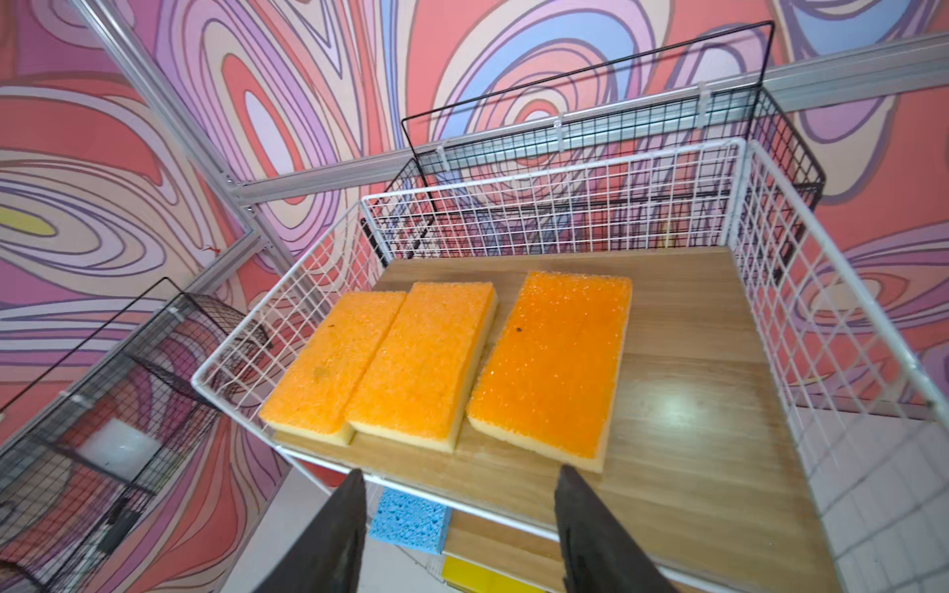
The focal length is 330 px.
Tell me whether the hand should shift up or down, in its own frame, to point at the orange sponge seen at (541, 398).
down
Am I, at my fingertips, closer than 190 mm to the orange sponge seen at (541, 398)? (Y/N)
Y
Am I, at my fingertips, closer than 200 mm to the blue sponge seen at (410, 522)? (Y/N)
N
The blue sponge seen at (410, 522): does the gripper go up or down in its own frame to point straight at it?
down
